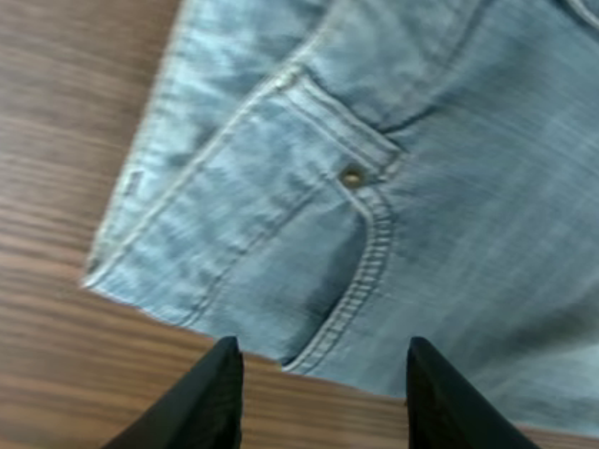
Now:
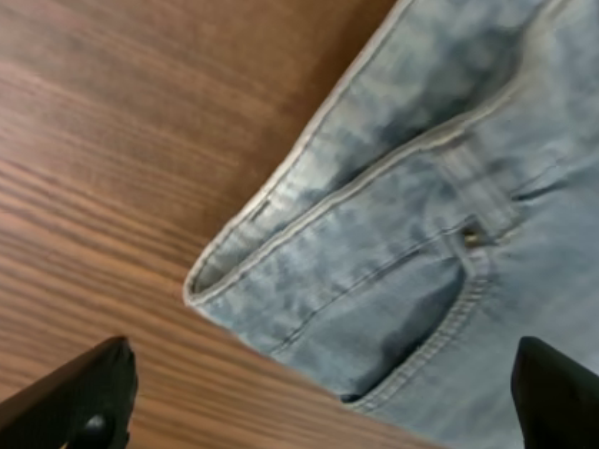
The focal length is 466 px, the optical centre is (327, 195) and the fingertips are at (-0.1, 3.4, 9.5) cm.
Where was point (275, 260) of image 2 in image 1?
[158, 229]
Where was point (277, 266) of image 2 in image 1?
[162, 235]
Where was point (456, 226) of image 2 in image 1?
[334, 168]
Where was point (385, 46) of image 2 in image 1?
out of view
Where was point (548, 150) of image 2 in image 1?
[399, 74]
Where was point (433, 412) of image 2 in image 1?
[376, 364]
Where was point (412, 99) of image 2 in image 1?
[249, 45]
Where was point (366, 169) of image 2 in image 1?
[222, 123]
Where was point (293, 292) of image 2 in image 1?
[187, 259]
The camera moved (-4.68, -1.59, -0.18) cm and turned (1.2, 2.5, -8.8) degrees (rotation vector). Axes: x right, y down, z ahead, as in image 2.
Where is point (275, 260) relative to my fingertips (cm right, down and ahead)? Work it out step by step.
In image 1: (158, 229)
Lens distortion: small
With the camera's turn undone = (158, 229) rotated by (-1.2, -2.5, 8.8) degrees = (130, 211)
Parallax in x = 130 - 275 = -145 px
Pixels from centre = 130 - 327 = -197 px
Depth = (focal length × move right - pixels from centre × move ahead) / parallax = (466 × (-4.68) - (-197) × (-0.18)) / (-145) = (-2180.88 - 35.46) / (-145) = -2216.34 / (-145) = 15.3 cm
Right of the camera = (x - centre x) × depth / focal length = (275 - 327) × 15.3 / 466 = -1.7 cm
Down from the camera = (y - centre y) × depth / focal length = (260 - 195) × 15.3 / 466 = 2.1 cm
From the fingertips = (right, down, depth) - fingertips = (-1.7, 2.1, 15.3) - (-0.1, 3.4, 9.5) = (-1.6, -1.3, 5.8) cm
Between the fingers? no
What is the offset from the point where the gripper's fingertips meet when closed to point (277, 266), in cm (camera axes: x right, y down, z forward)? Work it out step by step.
In image 1: (162, 235)
Lens distortion: small
With the camera's turn undone = (162, 235) rotated by (-1.2, -2.5, 8.8) degrees = (134, 218)
Parallax in x = 134 - 277 = -143 px
Pixels from centre = 134 - 327 = -193 px
Depth = (focal length × move right - pixels from centre × move ahead) / parallax = (466 × (-4.68) - (-193) × (-0.18)) / (-143) = (-2180.88 - 34.74) / (-143) = -2215.62 / (-143) = 15.5 cm
Right of the camera = (x - centre x) × depth / focal length = (277 - 327) × 15.5 / 466 = -1.7 cm
Down from the camera = (y - centre y) × depth / focal length = (266 - 195) × 15.5 / 466 = 2.4 cm
From the fingertips = (right, down, depth) - fingertips = (-1.7, 2.4, 15.5) - (-0.1, 3.4, 9.5) = (-1.6, -1.0, 6.0) cm
Between the fingers? no
